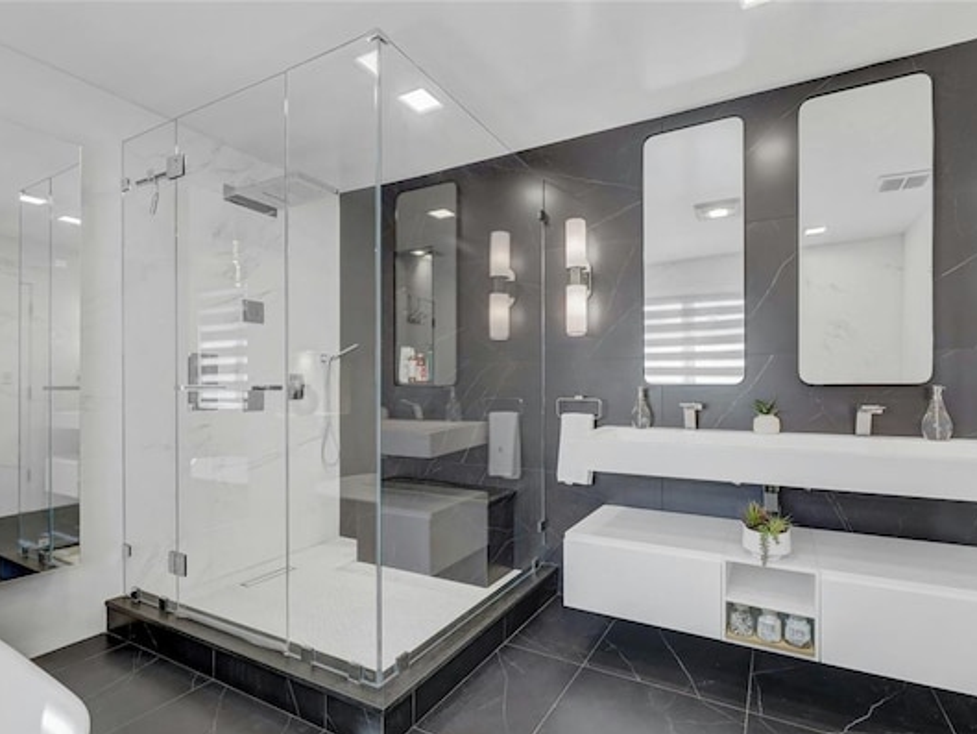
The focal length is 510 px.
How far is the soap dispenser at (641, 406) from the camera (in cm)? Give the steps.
Edges: (642, 385), (642, 428)
True size ≈ 22.0 cm
Apparent size = 428 − 385 = 43 px
Distance = focal length × true size / apparent size = 510 × 22.0 / 43 = 260.9 cm
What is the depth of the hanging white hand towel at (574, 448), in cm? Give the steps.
Edges: (577, 412), (574, 485)
True size ≈ 32.5 cm
Apparent size = √((577 − 574)² + (485 − 412)²) = 73 px
Distance = focal length × true size / apparent size = 510 × 32.5 / 73 = 227.1 cm
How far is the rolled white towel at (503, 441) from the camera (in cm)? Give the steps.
Edges: (505, 411), (505, 479)
True size ≈ 35.3 cm
Apparent size = 479 − 411 = 68 px
Distance = focal length × true size / apparent size = 510 × 35.3 / 68 = 264.8 cm
